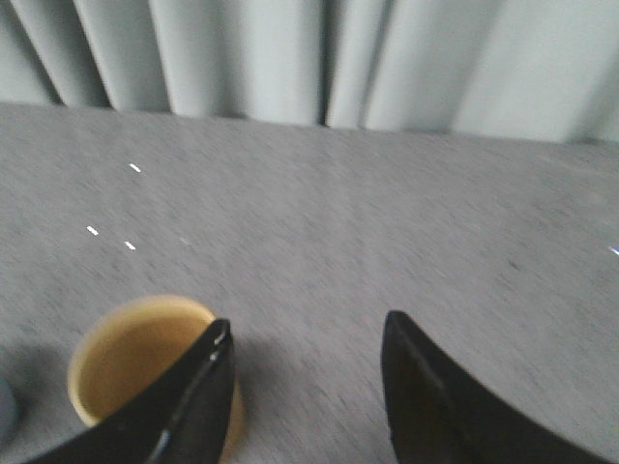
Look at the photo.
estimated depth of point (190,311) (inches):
11
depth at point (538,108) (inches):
22
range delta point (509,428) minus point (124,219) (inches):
-17
